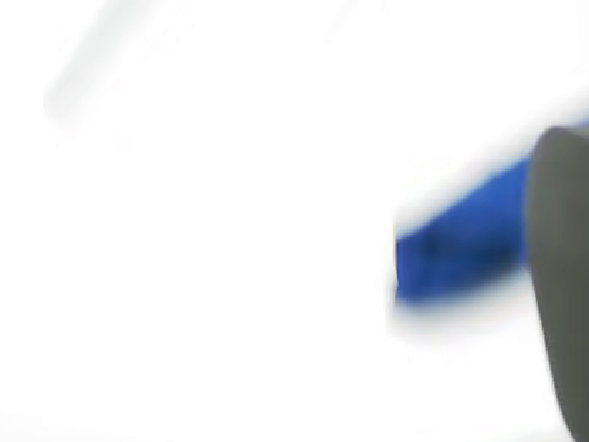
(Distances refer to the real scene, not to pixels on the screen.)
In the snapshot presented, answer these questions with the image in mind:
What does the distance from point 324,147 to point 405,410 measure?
144mm

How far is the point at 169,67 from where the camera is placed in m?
0.50

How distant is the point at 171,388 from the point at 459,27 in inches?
9.14

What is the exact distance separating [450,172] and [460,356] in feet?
0.28

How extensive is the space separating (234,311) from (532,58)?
0.610ft

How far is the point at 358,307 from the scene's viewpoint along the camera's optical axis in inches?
14.00

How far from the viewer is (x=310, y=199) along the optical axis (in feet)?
1.30

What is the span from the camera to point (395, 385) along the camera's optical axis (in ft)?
1.09

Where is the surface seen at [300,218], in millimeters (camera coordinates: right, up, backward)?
(2, 1, -395)

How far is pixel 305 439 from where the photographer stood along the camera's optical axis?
1.128 feet

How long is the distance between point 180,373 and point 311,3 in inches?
8.78

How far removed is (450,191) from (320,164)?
77 mm

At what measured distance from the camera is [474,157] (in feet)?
1.16

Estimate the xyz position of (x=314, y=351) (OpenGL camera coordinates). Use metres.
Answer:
(0.008, -0.061, -0.360)

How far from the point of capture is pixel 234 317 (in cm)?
39.3

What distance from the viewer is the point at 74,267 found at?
1.566ft

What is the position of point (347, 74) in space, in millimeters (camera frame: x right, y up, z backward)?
(27, 78, -415)

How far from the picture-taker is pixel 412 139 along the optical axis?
0.38m
